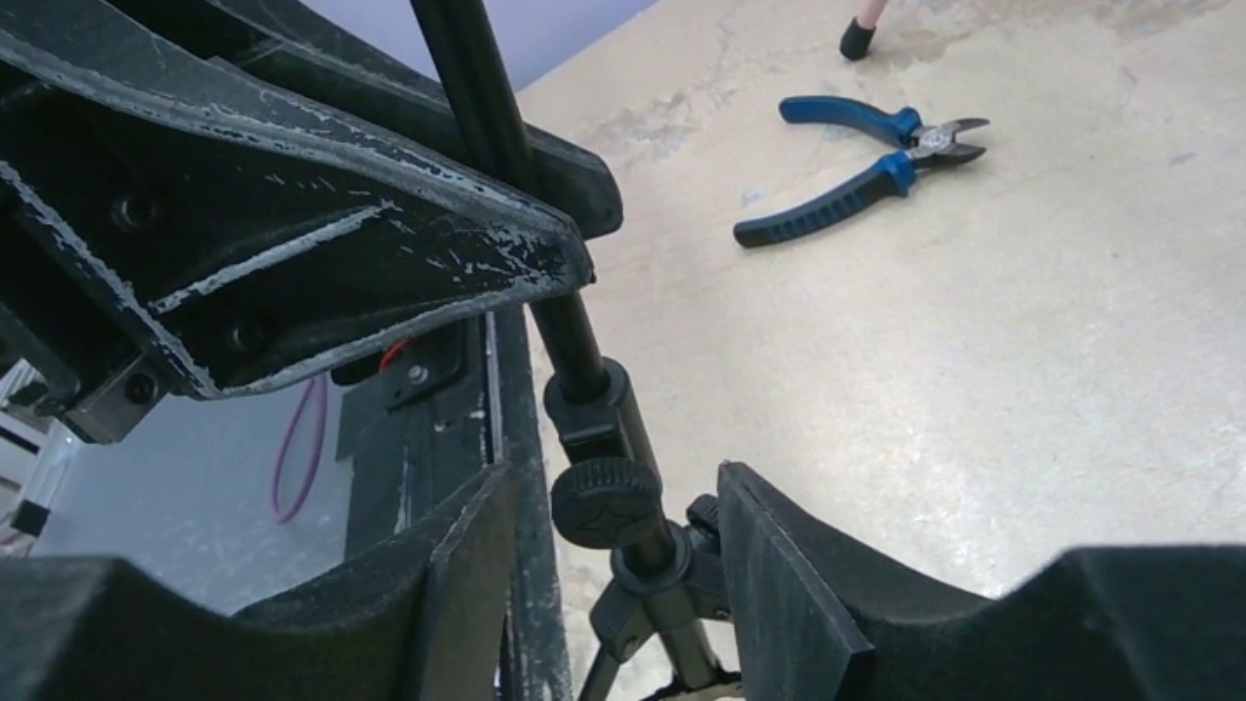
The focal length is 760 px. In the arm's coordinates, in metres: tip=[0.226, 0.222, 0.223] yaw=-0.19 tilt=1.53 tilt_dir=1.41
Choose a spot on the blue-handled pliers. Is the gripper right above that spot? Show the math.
Blue-handled pliers: at (930, 145)
Where the gripper would land: (621, 484)
Gap right in the picture ≈ 0.100 m
Gap up in the picture ≈ 0.281 m
Picture right, in the arm's axes = (cos(yaw), sin(yaw)) = (cos(-0.19), sin(-0.19)) = (0.982, -0.189)
Picture up, in the arm's axes = (-sin(yaw), cos(yaw)) = (0.189, 0.982)
Move = gap right × picture right + gap up × picture up = 0.100 × (0.982, -0.189) + 0.281 × (0.189, 0.982) = (0.151, 0.257) m
New position = tip + move = (0.226, 0.222) + (0.151, 0.257) = (0.377, 0.479) m
Distance to move = √(0.151² + 0.257²) = 0.298 m
Lined up (within 0.02 m)? 0.298 ≥ 0.02, so no
